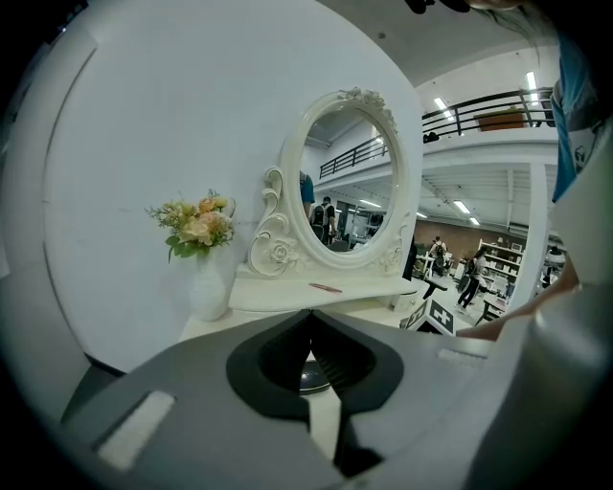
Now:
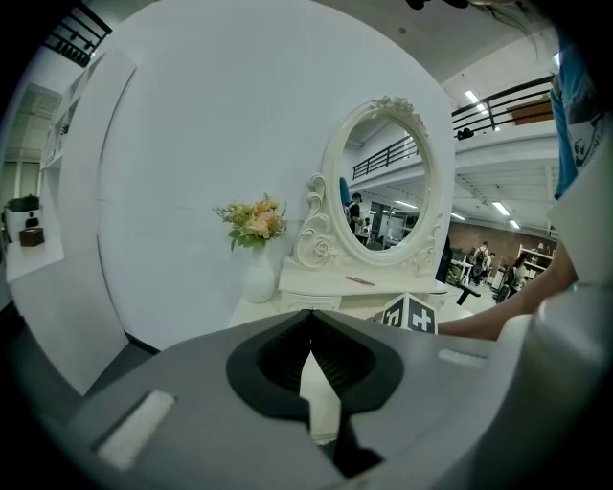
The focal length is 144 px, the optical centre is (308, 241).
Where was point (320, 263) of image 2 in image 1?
[279, 270]
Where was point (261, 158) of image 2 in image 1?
[210, 149]
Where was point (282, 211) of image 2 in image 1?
[230, 210]
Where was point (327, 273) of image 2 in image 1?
[288, 280]
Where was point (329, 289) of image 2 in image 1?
[289, 300]
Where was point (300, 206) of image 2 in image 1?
[254, 204]
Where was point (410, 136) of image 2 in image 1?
[377, 136]
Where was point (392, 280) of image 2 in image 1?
[359, 284]
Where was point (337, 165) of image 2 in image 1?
[297, 158]
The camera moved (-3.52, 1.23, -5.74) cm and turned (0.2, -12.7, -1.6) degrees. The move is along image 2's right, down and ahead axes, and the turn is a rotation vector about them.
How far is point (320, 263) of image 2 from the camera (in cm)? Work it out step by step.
Match in image 1: (279, 270)
Lens distortion: small
Without the rotation = (279, 270) rotated by (-0.2, 12.7, 1.6) degrees = (311, 270)
Parallax in x = 311 - 320 = -9 px, too small to triangulate
Depth ≈ 49.9 cm
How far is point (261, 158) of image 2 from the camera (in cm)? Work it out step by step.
Match in image 1: (210, 149)
Lens distortion: too large to triangulate
Depth ≈ 43.1 cm
